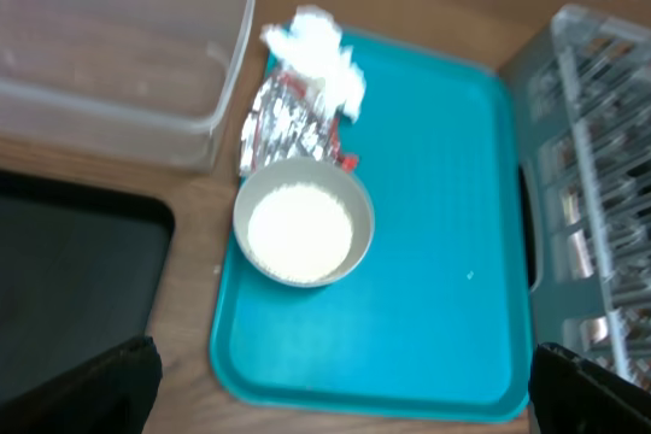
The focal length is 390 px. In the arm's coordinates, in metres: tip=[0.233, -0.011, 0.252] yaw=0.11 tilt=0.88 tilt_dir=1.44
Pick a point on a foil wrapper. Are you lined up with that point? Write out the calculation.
Foil wrapper: at (289, 132)
Spot straight below the gripper: (261, 371)
Gap right in the image ≈ 0.006 m
Gap up in the image ≈ 0.213 m
Image right, in the arm's axes = (cos(yaw), sin(yaw)) = (cos(0.11), sin(0.11)) = (0.994, 0.110)
Image up, in the arm's axes = (-sin(yaw), cos(yaw)) = (-0.110, 0.994)
Move = gap right × image right + gap up × image up = 0.006 × (0.994, 0.110) + 0.213 × (-0.110, 0.994) = (-0.017, 0.212) m
Goal = tip + move = (0.233, -0.011) + (-0.017, 0.212) = (0.216, 0.201) m
Length of the move = √((-0.017)² + 0.212²) = 0.213 m
Lined up (within 0.02 m)? 0.213 ≥ 0.02, so no
